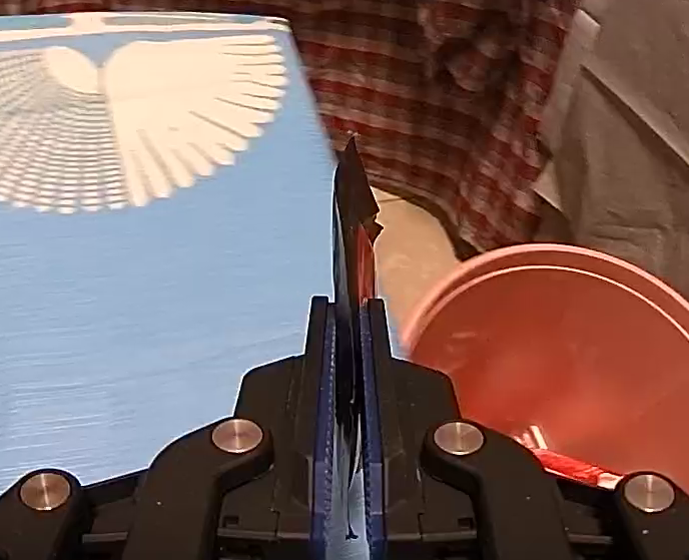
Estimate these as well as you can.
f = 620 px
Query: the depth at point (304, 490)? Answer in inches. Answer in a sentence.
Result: From the viewpoint of this photo, point (304, 490) is 2.9 in away.
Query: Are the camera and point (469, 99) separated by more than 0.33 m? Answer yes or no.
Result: Yes.
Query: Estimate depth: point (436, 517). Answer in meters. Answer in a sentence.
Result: The z-distance from the camera to point (436, 517) is 0.070 m.
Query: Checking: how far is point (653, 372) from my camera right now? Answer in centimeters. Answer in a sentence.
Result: From where the picture was taken, point (653, 372) is about 42.5 cm away.
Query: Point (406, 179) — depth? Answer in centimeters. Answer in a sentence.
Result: From where the picture was taken, point (406, 179) is about 78.2 cm away.
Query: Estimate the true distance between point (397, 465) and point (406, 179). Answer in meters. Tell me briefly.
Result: Straight-line distance, point (397, 465) to point (406, 179): 0.724 m.
